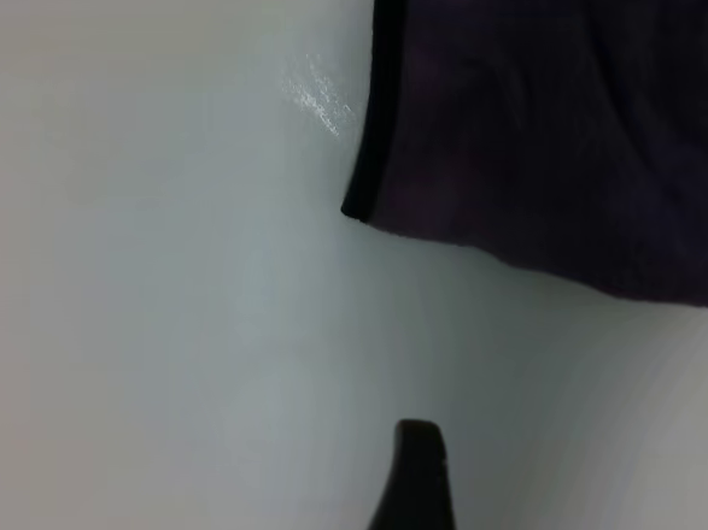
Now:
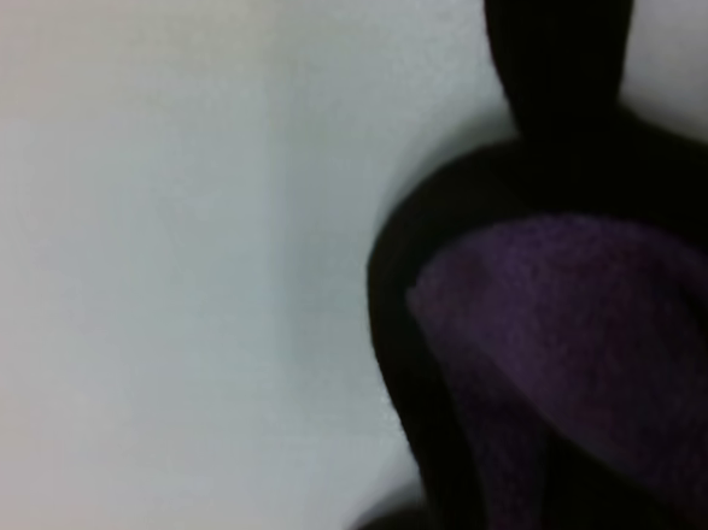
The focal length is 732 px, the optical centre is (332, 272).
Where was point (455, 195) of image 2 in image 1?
out of view
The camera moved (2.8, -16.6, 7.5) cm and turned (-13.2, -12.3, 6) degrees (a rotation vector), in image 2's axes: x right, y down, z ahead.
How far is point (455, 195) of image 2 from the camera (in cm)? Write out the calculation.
Same point in image 1: out of view, so can't triangulate
Estimated depth ≈ 11.3 cm
